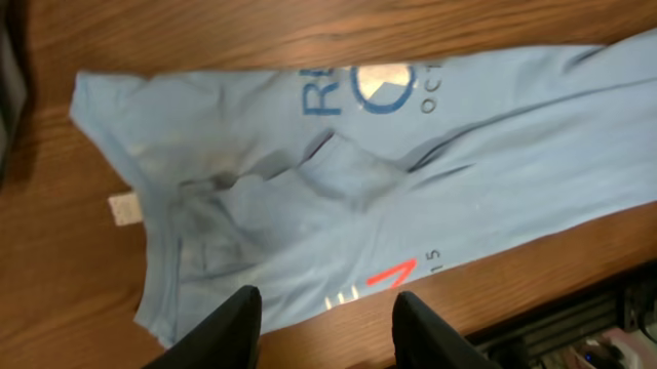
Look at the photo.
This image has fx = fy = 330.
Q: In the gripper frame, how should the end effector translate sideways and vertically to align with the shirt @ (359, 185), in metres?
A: right by 0.029 metres / down by 0.067 metres
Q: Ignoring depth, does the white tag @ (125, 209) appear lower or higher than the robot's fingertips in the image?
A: higher
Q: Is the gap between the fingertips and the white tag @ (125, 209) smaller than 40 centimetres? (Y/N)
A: Y
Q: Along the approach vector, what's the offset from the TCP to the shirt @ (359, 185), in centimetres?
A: about 21.5 centimetres
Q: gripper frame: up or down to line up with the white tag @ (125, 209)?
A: down
